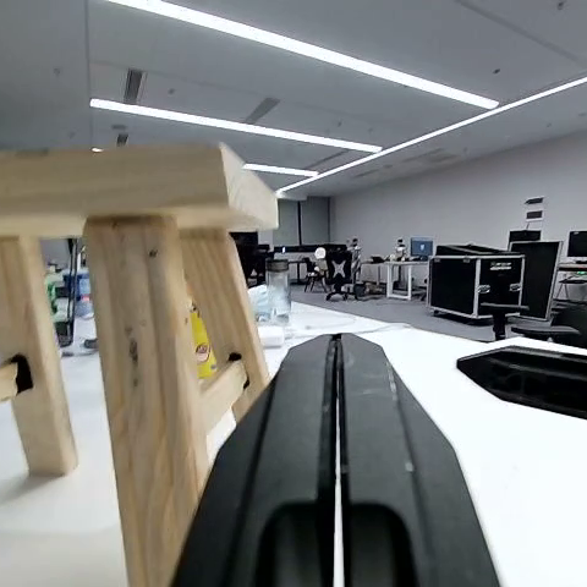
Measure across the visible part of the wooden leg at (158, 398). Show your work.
Physical size ≈ 3.8 cm
Opposite edges: (107, 405), (199, 393)
Size in the image = √((199 − 107)² + (405 − 393)²) = 93 px
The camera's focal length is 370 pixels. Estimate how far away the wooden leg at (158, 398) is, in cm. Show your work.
Distance = focal length × physical size / size in the image = 370 × 3.8 / 93 = 15.1 cm
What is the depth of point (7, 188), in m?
0.131
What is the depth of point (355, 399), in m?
0.071
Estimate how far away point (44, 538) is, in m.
0.255
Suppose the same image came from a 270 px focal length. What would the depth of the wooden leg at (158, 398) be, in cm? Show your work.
Distance = focal length × physical size / size in the image = 270 × 3.8 / 93 = 11.0 cm
